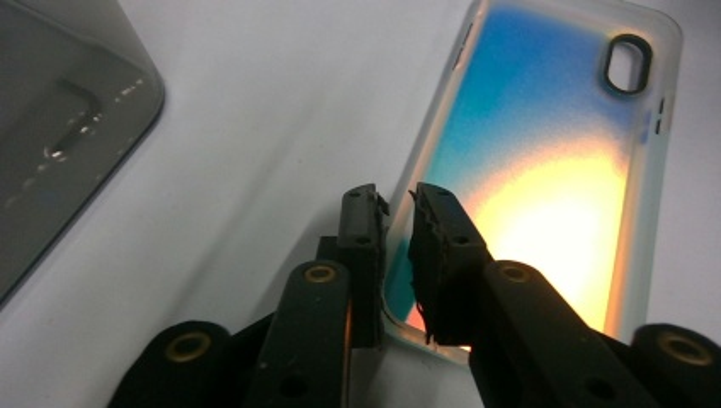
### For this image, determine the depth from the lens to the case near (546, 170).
It's roughly 0.127 metres from the lens.

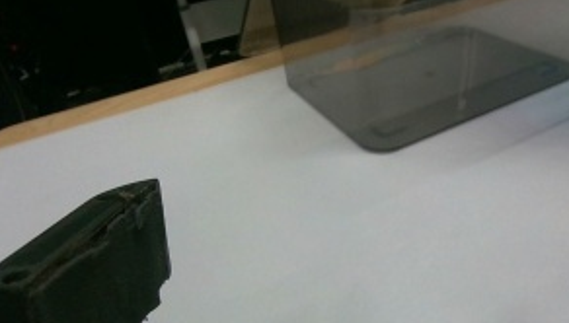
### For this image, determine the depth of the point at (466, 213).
It's roughly 0.233 metres from the lens.

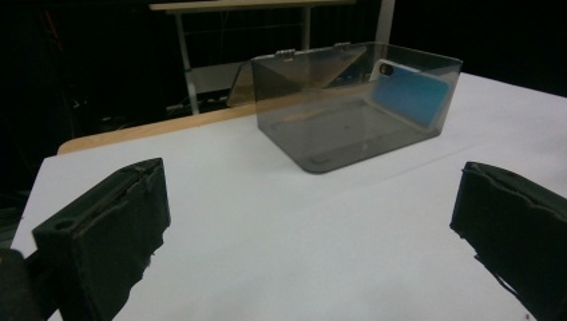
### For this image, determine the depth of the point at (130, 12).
It's roughly 1.420 metres from the lens.

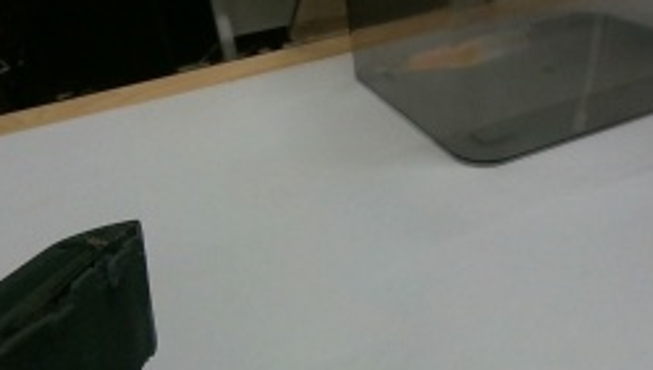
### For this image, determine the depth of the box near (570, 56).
It's roughly 0.273 metres from the lens.

